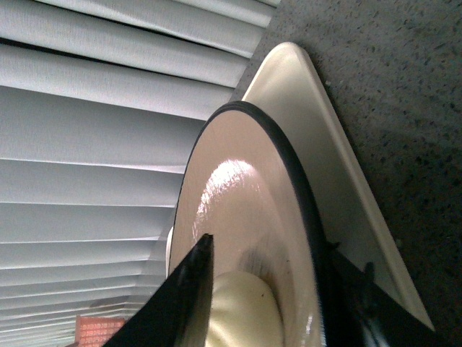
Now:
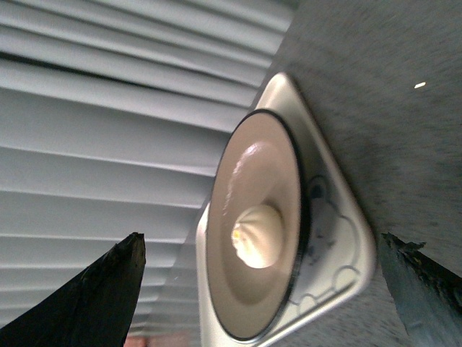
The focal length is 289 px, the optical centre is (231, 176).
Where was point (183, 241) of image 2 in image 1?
[157, 238]
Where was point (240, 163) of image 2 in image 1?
[212, 200]
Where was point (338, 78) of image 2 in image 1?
[432, 72]
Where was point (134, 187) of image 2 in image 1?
[83, 186]
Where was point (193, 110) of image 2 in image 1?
[147, 93]
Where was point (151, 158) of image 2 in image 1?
[95, 156]
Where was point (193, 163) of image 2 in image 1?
[157, 161]
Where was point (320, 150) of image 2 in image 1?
[375, 238]
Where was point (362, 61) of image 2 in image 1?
out of view
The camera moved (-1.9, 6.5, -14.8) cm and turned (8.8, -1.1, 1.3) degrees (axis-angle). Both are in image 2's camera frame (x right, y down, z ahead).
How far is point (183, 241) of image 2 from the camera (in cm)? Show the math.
Match in image 1: (157, 238)
Lens distortion: small
With the camera's turn undone = (157, 238) rotated by (-8.8, 1.1, -1.3) degrees = (162, 288)
Shift in y = 288 - 241 = 47 px
Pixels from centre = 288 - 176 = 112 px
Depth = (focal length × move down - pixels from centre × move ahead) / shift = (289 × 6.5 - 112 × (-14.8)) / 47 = (1878.5 - (-1657.6)) / 47 = 3536.1 / 47 = 75.2 cm
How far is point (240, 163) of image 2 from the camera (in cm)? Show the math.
Match in image 1: (212, 200)
Lens distortion: small
With the camera's turn undone = (212, 200) rotated by (-8.8, 1.1, -1.3) degrees = (218, 246)
Shift in y = 246 - 163 = 83 px
Pixels from centre = 246 - 176 = 70 px
Depth = (focal length × move down - pixels from centre × move ahead) / shift = (289 × 6.5 - 70 × (-14.8)) / 83 = (1878.5 - (-1036)) / 83 = 2914.5 / 83 = 35.1 cm
